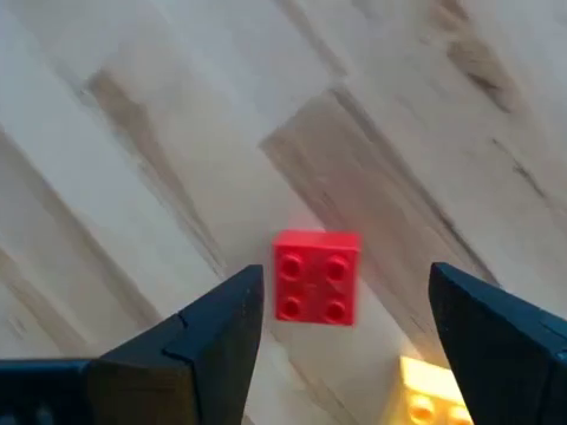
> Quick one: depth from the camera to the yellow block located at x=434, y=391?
Approx. 14.7 cm
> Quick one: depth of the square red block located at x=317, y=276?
Approx. 14.4 cm
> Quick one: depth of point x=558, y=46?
Approx. 12.5 cm
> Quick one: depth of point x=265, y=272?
Approx. 16.8 cm
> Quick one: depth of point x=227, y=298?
Approx. 8.3 cm
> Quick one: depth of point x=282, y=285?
Approx. 14.7 cm
